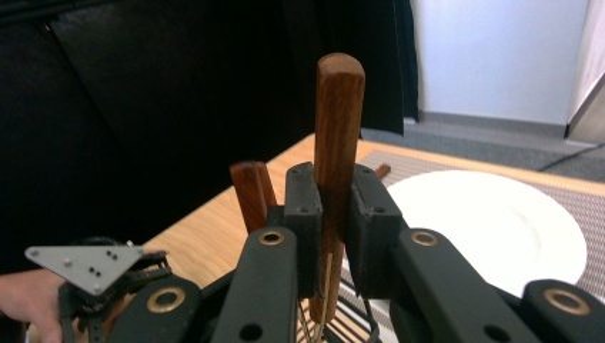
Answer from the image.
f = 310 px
**Question:** Can you tell how far the wooden-handled utensil at (338, 122) is from the camera in metres? Format: JSON
**Answer:** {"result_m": 0.079}

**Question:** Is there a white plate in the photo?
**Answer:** Yes, there is a white plate on the table.

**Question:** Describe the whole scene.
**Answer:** In the foreground, black gripper fingers hold a brown wooden handle upright, with another wooden handle nearby. Behind them, a white plate sits on a grey woven mat on a light wooden table. A black covering fills the left of the background, a hand is partly visible at the lower left, and a pale wall and grey floor are at the upper right.

**Question:** What distance is the spot at (73, 319) from the camera at in metres? Format: JSON
**Answer:** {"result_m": 0.307}

**Question:** Give me the direct distance from the spot at (314, 272) to the spot at (74, 163). (Unit: metres) Format: JSON
**Answer:** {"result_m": 1.264}

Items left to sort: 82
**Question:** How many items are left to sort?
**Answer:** 82 items

**Question:** Report the point-to-point distance between the wooden-handled utensil at (338, 122) and the spot at (66, 220). (Unit: metres) Format: JSON
**Answer:** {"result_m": 1.337}

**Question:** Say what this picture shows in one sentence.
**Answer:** A black gripper holds an upright brown wooden handle above a table with a white plate on it.

